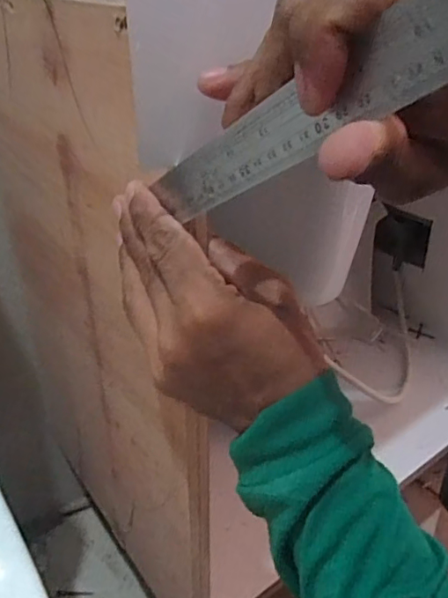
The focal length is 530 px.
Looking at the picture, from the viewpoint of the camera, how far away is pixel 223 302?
0.25 metres

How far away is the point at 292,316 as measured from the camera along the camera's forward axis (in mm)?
284

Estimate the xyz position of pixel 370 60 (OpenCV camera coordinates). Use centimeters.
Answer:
(4.6, -7.4, 16.1)

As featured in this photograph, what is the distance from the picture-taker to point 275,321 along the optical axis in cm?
26.9

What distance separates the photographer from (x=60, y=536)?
821mm

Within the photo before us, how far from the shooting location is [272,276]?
30.2 cm

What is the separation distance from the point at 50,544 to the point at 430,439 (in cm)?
57.8

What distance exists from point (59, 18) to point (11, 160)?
0.692 feet

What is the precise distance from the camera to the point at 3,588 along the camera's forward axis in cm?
34.5

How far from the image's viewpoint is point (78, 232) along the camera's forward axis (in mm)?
419

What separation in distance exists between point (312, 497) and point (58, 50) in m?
0.31

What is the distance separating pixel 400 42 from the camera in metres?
0.15

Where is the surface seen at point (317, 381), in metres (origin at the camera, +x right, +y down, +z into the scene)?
(0.049, 0.043, 0.274)

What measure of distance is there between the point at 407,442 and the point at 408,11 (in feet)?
2.28

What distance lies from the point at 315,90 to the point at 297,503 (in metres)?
0.19

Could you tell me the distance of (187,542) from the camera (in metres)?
0.44

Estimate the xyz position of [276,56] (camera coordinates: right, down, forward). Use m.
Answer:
(0.020, -0.087, 0.190)
